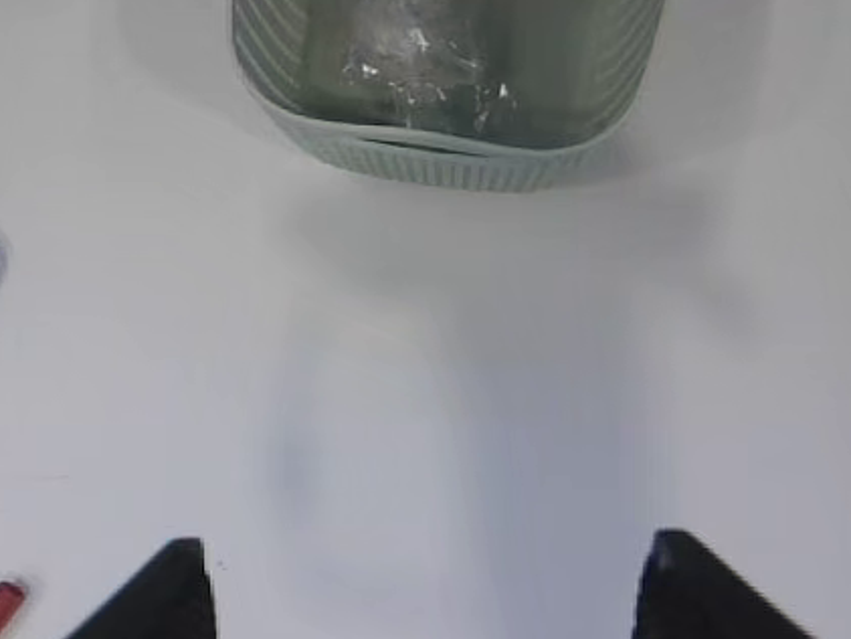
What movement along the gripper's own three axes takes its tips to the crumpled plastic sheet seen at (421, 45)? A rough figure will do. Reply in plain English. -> In the end effector's own frame, reaching the crumpled plastic sheet seen at (421, 45) takes a move of 1 cm to the right, 2 cm up and 32 cm forward.
